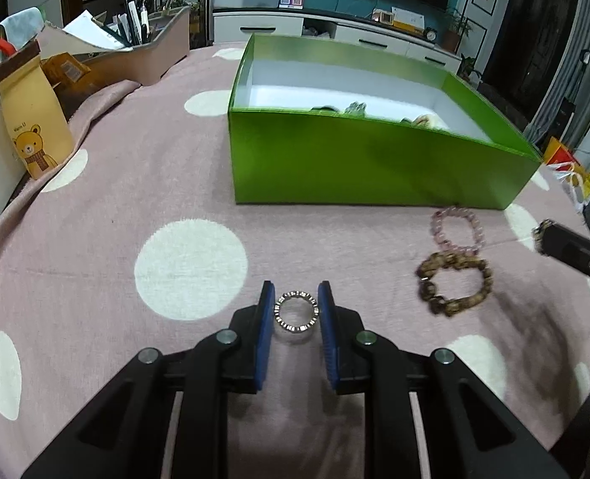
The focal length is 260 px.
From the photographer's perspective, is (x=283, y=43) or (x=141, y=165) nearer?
(x=141, y=165)

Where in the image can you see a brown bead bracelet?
(455, 282)

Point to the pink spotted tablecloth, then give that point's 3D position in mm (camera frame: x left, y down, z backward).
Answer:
[127, 191], at (132, -35, -170)

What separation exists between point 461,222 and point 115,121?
37.7cm

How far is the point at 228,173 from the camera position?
0.192 m

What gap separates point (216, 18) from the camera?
3.745 feet

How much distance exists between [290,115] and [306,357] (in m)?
0.125

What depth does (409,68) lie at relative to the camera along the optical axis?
0.263 meters

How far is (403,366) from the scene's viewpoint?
65 millimetres

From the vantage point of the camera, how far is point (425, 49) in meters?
1.443

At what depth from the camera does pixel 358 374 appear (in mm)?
68

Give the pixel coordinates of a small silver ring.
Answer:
(296,311)

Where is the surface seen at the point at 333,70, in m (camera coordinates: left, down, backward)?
(-0.048, -0.210, -0.270)

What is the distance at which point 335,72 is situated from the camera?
0.272 m

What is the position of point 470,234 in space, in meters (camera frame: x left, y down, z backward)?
(-0.150, -0.002, -0.185)

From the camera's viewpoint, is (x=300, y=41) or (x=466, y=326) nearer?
(x=466, y=326)

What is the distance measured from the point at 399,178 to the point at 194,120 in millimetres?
203

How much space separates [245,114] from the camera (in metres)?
0.118

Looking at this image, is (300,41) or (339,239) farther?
(300,41)

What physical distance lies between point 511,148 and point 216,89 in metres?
0.355
